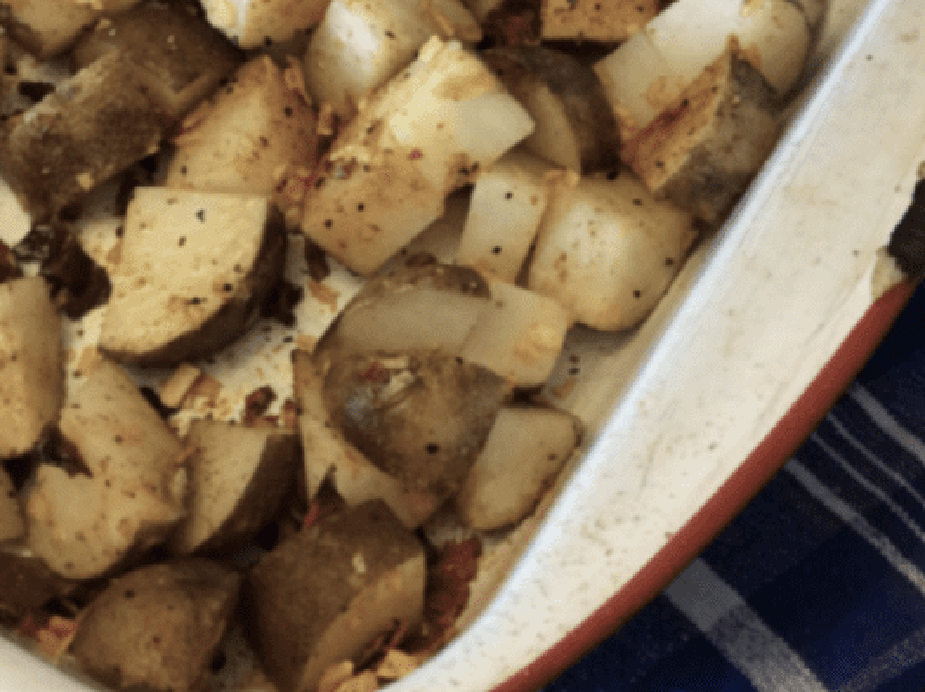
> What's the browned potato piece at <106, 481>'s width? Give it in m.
0.022 meters.
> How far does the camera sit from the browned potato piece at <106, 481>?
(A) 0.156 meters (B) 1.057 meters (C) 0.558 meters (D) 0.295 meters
(D)
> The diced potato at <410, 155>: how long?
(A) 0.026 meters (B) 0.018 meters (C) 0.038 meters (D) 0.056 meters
(C)
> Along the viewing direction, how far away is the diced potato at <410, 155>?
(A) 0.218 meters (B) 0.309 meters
(B)
